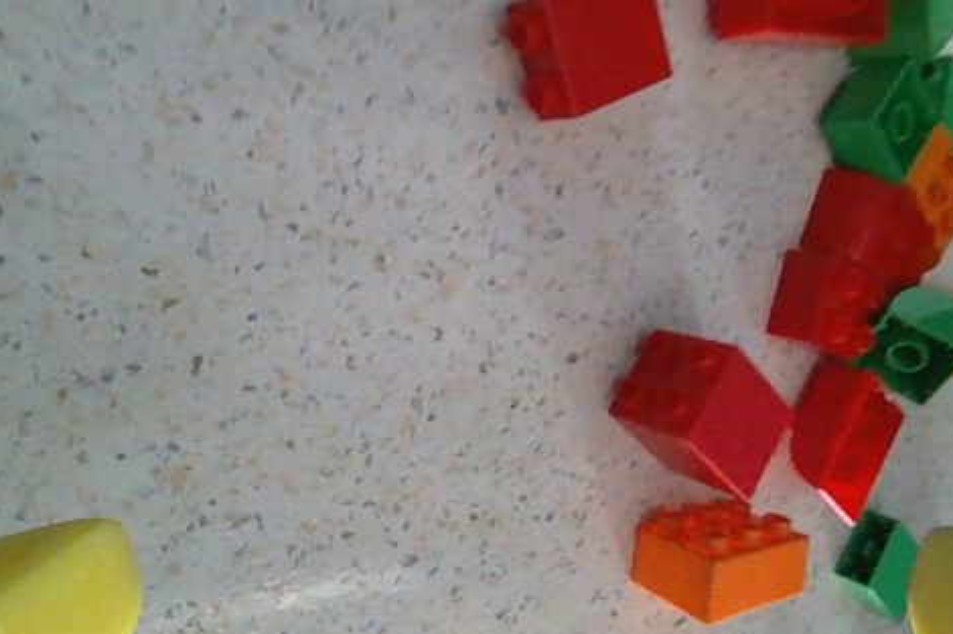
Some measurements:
The overall length of the orange brick at (716, 560) works out to 0.057 meters.
The breadth of the orange brick at (716, 560) is about 0.037 meters.
Comparing how far the red lego at (589, 43) and the small green brick at (878, 558) are from the camera, the farther is the small green brick.
